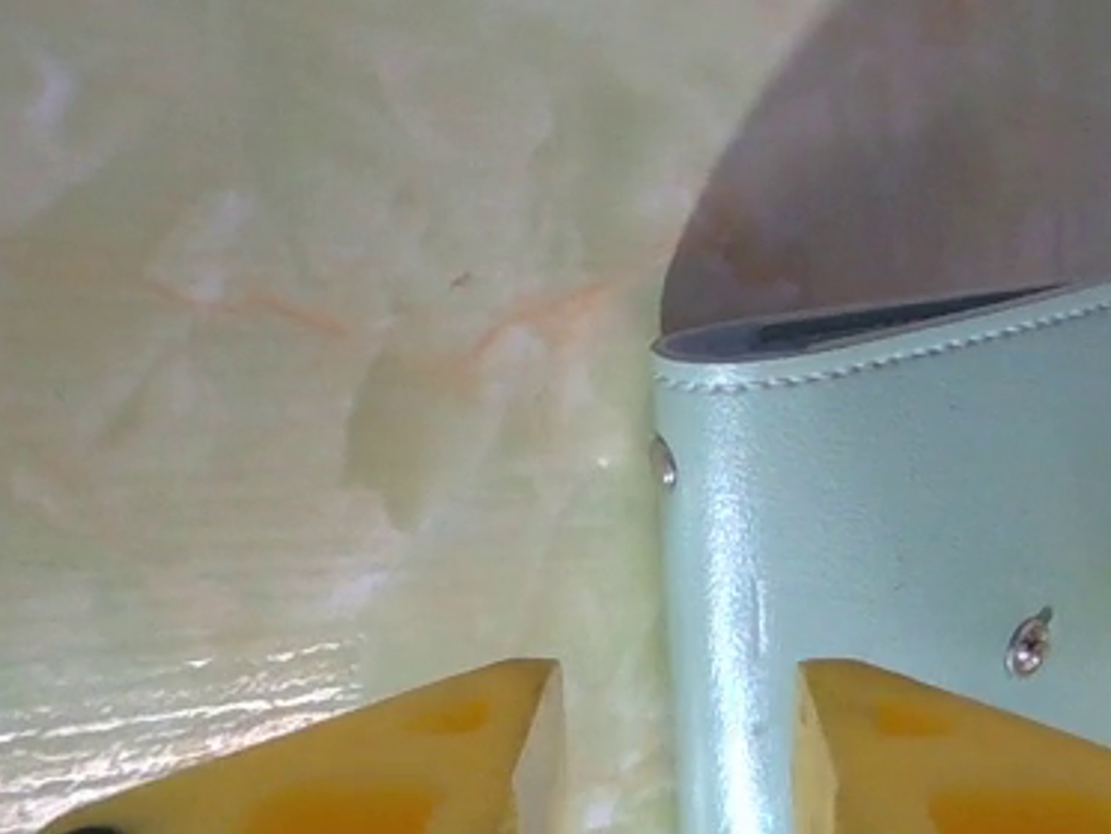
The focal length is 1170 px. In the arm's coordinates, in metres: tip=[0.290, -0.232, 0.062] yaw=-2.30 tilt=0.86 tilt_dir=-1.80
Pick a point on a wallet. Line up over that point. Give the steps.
Wallet: at (898, 481)
Spot straight below the gripper: (359, 499)
Error right in the picture ≈ 0.064 m
Error up in the picture ≈ -0.004 m
Picture right, in the arm's axes = (cos(yaw), sin(yaw)) = (cos(-2.30), sin(-2.30)) = (-0.666, -0.746)
Picture up, in the arm's axes = (-sin(yaw), cos(yaw)) = (0.746, -0.666)
Move = error right * picture right + error up * picture up = 0.064 * (-0.666, -0.746) + (-0.004) * (0.746, -0.666) = (-0.046, -0.045) m
New position = tip + move = (0.290, -0.232) + (-0.046, -0.045) = (0.244, -0.277) m
Distance to move = sqrt((-0.046)^2 + (-0.045)^2) = 0.064 m
Lined up before the move (within 0.02 m)? 0.064 >= 0.02, so no
